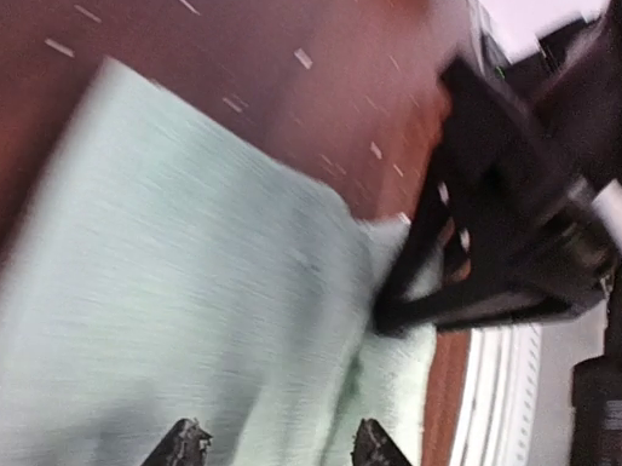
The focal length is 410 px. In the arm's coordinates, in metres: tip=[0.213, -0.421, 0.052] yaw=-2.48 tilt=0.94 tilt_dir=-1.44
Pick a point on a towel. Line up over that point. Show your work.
Towel: pixel (183, 277)
Going straight down, the gripper lands at: (207, 421)
Error right in the image ≈ -0.011 m
Error up in the image ≈ 0.049 m
Image right, in the arm's axes = (cos(yaw), sin(yaw)) = (cos(-2.48), sin(-2.48)) = (-0.789, -0.614)
Image up, in the arm's axes = (-sin(yaw), cos(yaw)) = (0.614, -0.789)
Move = error right · image right + error up · image up = -0.011 · (-0.789, -0.614) + 0.049 · (0.614, -0.789) = (0.039, -0.032) m
Goal = tip + move = (0.213, -0.421) + (0.039, -0.032) = (0.252, -0.453) m
Length of the move = √(0.039² + (-0.032)²) = 0.050 m
Lined up to begin with (within 0.02 m)? 0.050 ≥ 0.02, so no
